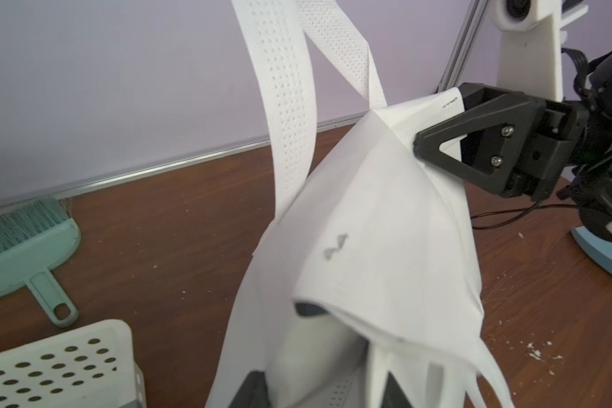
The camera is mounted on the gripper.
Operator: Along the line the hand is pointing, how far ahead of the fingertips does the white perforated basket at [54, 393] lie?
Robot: 3.6 inches.
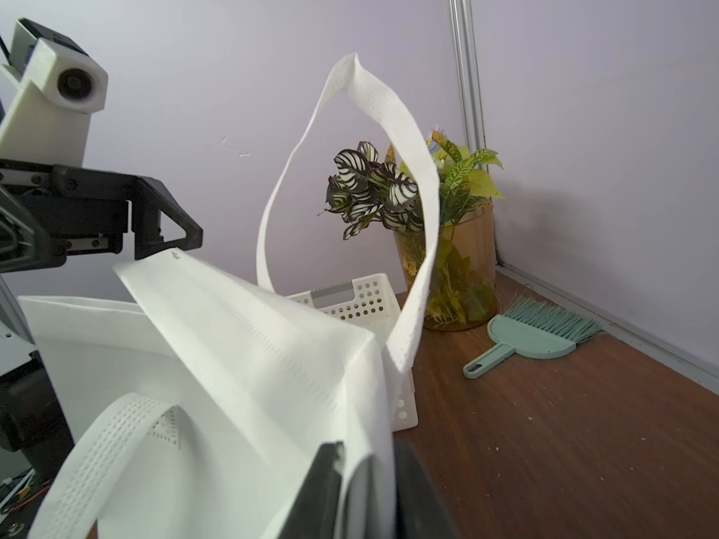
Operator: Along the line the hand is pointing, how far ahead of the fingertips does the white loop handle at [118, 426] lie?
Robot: 2.0 inches.
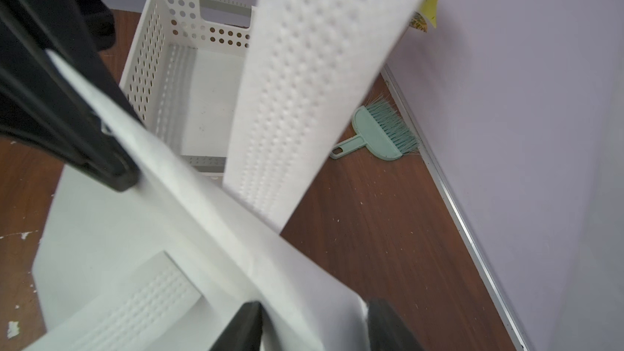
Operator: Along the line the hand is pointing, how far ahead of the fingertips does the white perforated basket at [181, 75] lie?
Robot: 15.3 inches.
